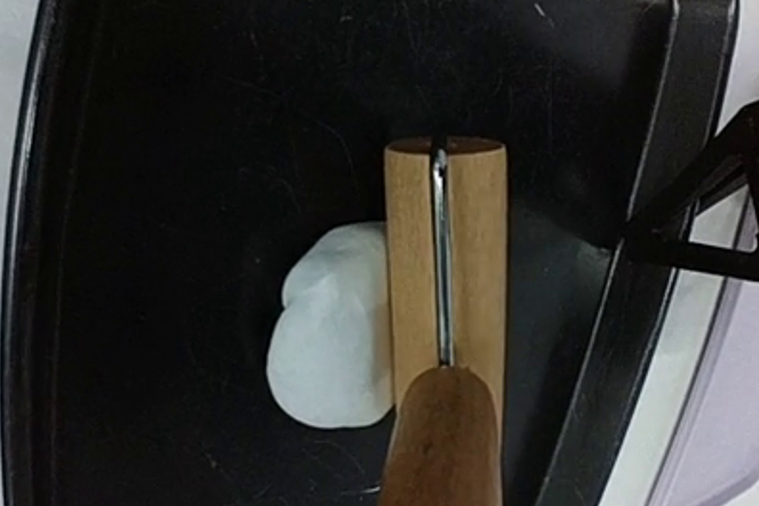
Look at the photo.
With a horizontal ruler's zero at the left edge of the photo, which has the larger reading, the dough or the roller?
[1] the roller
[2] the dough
1

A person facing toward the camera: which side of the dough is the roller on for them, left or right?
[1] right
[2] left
2

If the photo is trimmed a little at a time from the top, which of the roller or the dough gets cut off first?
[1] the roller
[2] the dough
1

